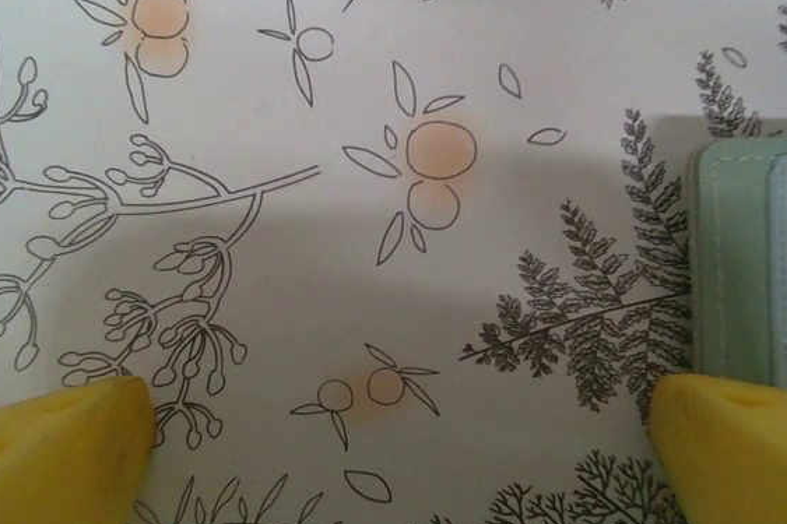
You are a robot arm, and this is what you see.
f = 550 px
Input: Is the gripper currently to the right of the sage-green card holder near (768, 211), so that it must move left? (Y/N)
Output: N
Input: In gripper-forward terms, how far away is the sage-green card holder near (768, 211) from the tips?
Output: 1.1 cm
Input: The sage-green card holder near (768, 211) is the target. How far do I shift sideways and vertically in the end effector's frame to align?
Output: right: 5.8 cm; up: 3.0 cm
